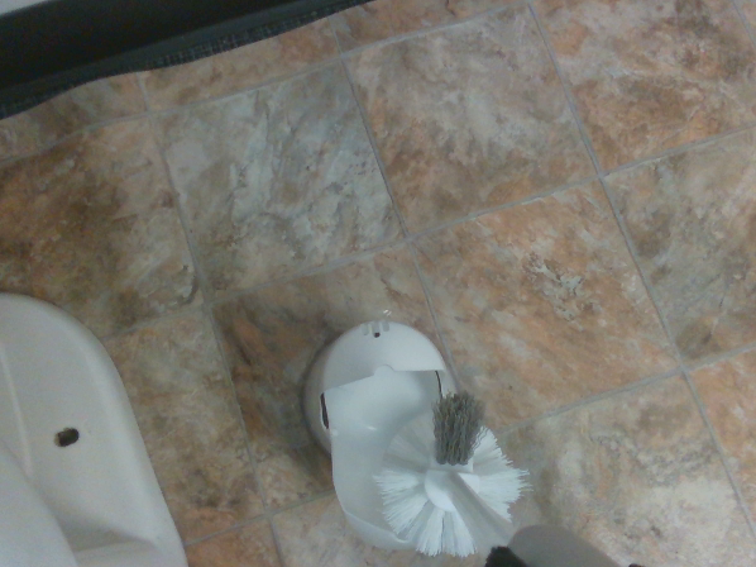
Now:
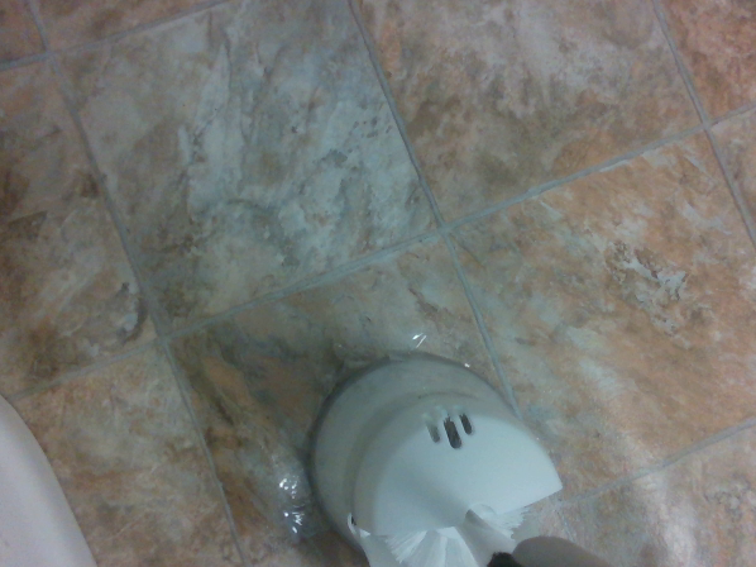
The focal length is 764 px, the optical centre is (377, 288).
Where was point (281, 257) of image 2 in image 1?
[292, 253]
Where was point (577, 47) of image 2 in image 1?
[508, 120]
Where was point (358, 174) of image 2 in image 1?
[350, 199]
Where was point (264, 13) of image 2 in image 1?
[293, 91]
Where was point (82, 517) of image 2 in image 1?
[143, 422]
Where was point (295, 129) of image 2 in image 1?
[308, 168]
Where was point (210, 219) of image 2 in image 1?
[246, 225]
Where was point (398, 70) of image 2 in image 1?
[382, 131]
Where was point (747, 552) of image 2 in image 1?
[623, 483]
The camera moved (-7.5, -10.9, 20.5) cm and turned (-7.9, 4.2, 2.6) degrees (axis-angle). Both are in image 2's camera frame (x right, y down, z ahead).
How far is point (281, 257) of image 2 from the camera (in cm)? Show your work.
In image 1: (292, 253)
Lens distortion: small
Corrected for the turn = (292, 253) rotated by (7.9, -4.2, -2.6) degrees = (229, 150)
Disparity in y = 150 − 257 = -107 px
Pixels from centre = 150 − 288 = -138 px
Depth = (focal length × move down − pixels from centre × move ahead) ÷ disparity = (764 × (-10.9) − (-138) × 20.5) ÷ (-107) = (-8327.6 − (-2829)) ÷ (-107) = -5498.6 ÷ (-107) = 51.4 cm
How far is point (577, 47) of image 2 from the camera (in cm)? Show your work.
In image 1: (508, 120)
Lens distortion: small
Corrected for the turn = (508, 120) rotated by (7.9, -4.2, -2.6) degrees = (445, 3)
Disparity in x = 445 − 577 = -132 px
Pixels from centre = 445 − 377 = 68 px
Depth = (focal length × move right − pixels from centre × move ahead) ÷ disparity = (764 × (-7.5) − 68 × 20.5) ÷ (-132) = (-5730 − 1394) ÷ (-132) = -7124 ÷ (-132) = 54.0 cm
